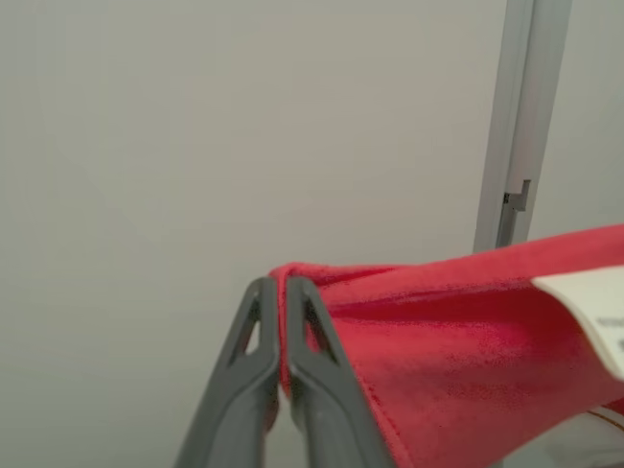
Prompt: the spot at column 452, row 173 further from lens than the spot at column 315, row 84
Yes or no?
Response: Yes

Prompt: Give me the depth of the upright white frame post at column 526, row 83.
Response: 41.6 cm

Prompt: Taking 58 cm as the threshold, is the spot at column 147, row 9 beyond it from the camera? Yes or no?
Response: No

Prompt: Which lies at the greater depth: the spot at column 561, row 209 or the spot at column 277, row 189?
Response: The spot at column 561, row 209

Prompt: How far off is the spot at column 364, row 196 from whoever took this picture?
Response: 41.1 cm

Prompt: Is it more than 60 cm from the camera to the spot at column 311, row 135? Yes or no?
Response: No

